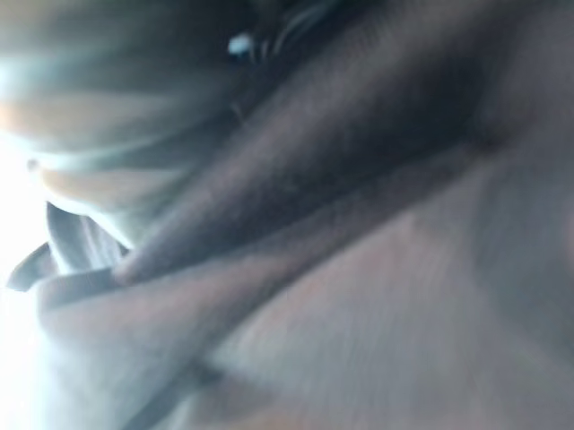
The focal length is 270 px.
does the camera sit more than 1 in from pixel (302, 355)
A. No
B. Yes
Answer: B
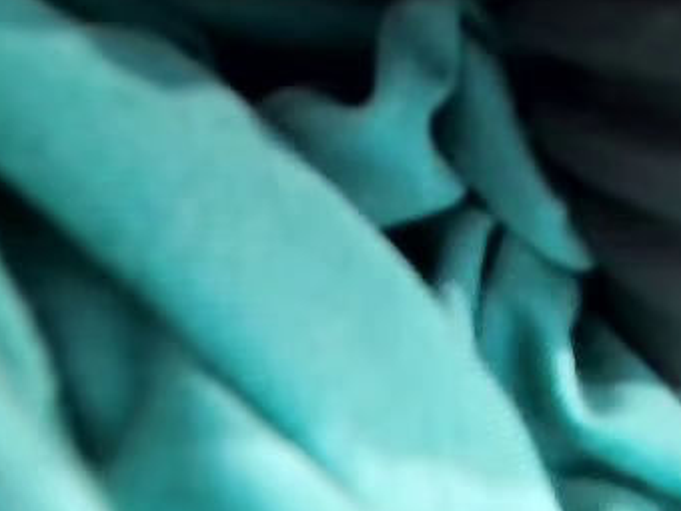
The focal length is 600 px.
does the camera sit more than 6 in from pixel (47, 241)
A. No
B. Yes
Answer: A
